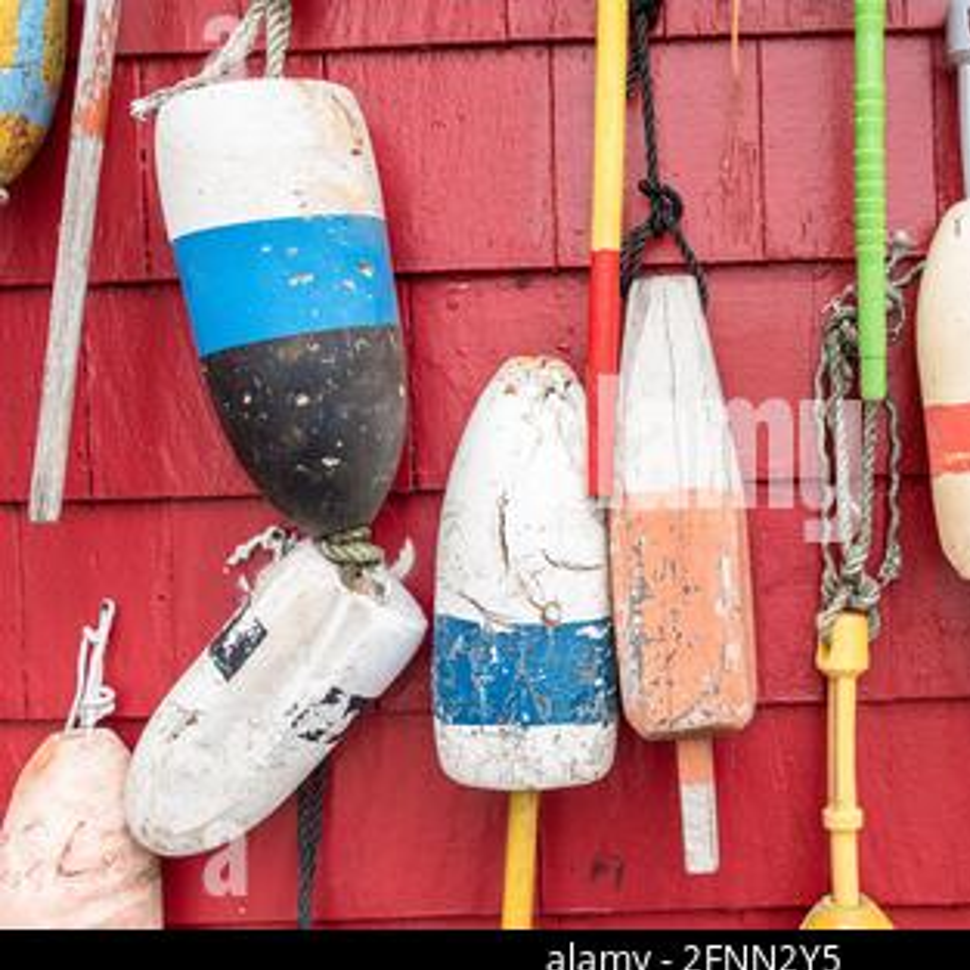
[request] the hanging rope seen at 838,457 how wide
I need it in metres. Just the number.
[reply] 0.06
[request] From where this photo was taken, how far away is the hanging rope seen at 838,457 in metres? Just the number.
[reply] 1.29
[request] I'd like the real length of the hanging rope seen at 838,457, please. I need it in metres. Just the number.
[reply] 0.31
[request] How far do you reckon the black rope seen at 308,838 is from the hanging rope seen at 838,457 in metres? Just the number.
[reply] 0.50
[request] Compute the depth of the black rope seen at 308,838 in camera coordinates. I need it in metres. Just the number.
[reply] 1.30
